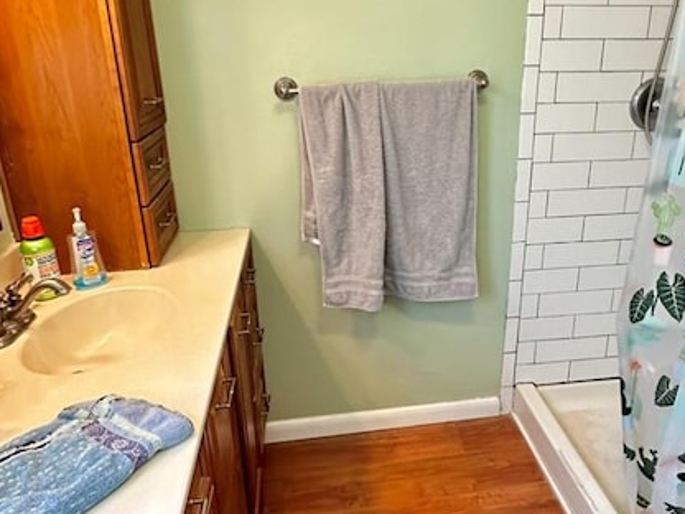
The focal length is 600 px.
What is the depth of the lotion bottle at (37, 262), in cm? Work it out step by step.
Opposite edges: (29, 215), (48, 299)
True size ≈ 20.8 cm
Size in the image = sqrt((48 - 29)^2 + (299 - 215)^2) = 86 px
Depth = focal length * true size / size in the image = 600 * 20.8 / 86 = 145.1 cm
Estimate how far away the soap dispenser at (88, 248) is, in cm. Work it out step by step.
Opposite edges: (78, 207), (85, 289)
True size ≈ 20.7 cm
Size in the image = sqrt((85 - 78)^2 + (289 - 207)^2) = 82 px
Depth = focal length * true size / size in the image = 600 * 20.7 / 82 = 151.5 cm
